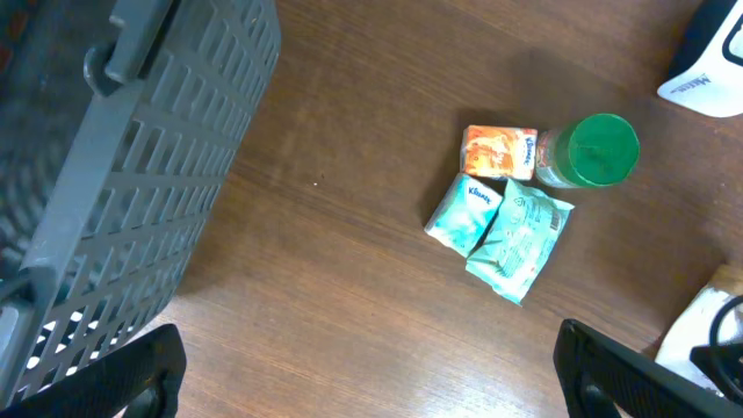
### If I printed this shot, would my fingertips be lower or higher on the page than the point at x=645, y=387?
The fingertips are higher in the shot.

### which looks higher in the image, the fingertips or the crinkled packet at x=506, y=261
In the image, the crinkled packet at x=506, y=261 appears higher than the fingertips.

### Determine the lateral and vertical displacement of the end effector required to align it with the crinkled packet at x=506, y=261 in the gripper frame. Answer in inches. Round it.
You'd move 5 inches to the right and 6 inches down.

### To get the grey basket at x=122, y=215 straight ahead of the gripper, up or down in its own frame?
In gripper coordinates, pointing straight at the grey basket at x=122, y=215 requires the gripper to move down.

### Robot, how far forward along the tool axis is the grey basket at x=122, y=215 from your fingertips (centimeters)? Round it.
That'd be 12 centimeters.

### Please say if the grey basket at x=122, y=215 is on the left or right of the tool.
Left.

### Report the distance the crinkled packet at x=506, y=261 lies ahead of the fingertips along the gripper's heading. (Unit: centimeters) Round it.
About 25 centimeters along the axis.

